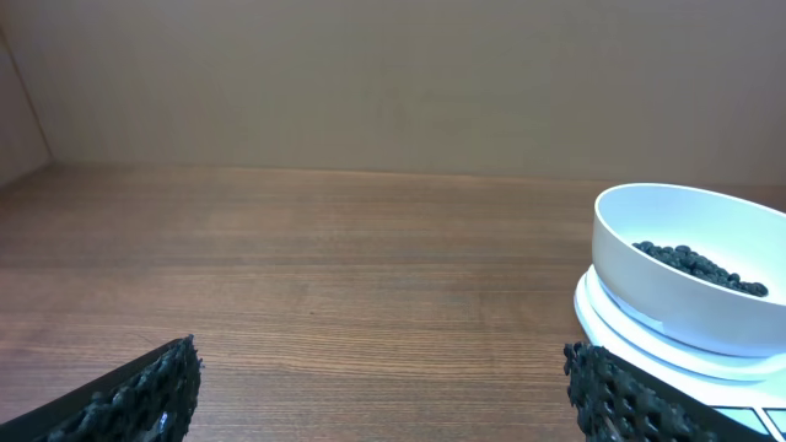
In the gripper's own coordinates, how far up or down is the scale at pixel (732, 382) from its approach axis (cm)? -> down by 14.2
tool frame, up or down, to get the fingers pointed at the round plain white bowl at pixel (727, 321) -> down
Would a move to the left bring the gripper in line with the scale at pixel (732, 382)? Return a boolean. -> false
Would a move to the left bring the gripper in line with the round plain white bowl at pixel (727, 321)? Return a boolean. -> false
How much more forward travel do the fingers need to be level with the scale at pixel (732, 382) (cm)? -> 12.1
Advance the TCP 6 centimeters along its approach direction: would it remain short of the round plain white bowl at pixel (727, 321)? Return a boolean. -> true
